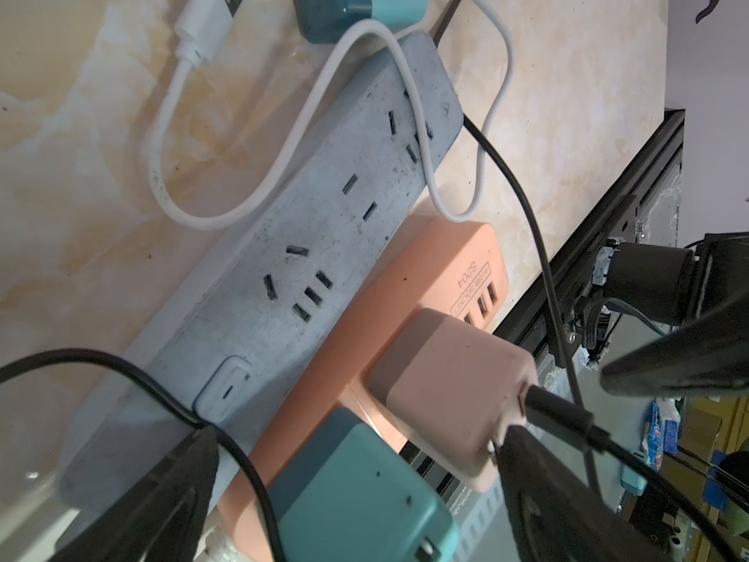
(1) What is the up/down distance the TCP must travel in the tool frame to align with the salmon power strip at 436,270 in cm? Positive means up.
Solution: 1.6
(2) What is the up/down distance the TCP must travel in the tool frame to align with the teal adapter at 358,495 in cm? Use signs: + is up.
Solution: -0.8
(3) Left or right of the claw is the salmon power strip at 436,270?
Solution: right
(4) How far past the fingertips, in the pointing direction, is the salmon power strip at 436,270 in cm?
Solution: 7.0
(5) How far into the scene is the teal adapter at 358,495, counting from the camera in cm?
Solution: 9.3
